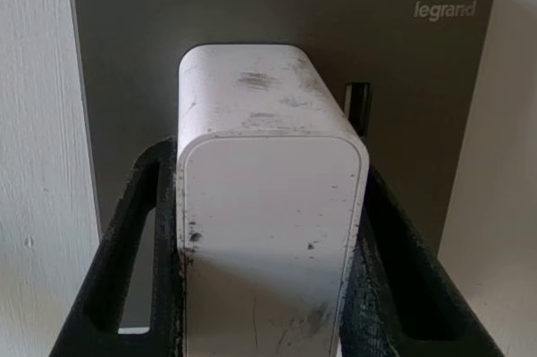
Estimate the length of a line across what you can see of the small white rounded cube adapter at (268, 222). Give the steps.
Actual size ≈ 3.0 cm
Edges: (177, 222), (357, 222)
Size in the image = 357 - 177 = 180 px
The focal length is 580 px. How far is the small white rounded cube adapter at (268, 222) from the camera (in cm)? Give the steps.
Distance from the camera = focal length · actual size / size in the image = 580 · 3.0 / 180 = 9.7 cm
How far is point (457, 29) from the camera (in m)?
0.121
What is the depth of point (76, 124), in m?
0.138
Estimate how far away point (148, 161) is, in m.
0.121
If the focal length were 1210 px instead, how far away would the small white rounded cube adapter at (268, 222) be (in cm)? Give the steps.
Distance from the camera = focal length · actual size / size in the image = 1210 · 3.0 / 180 = 20.2 cm
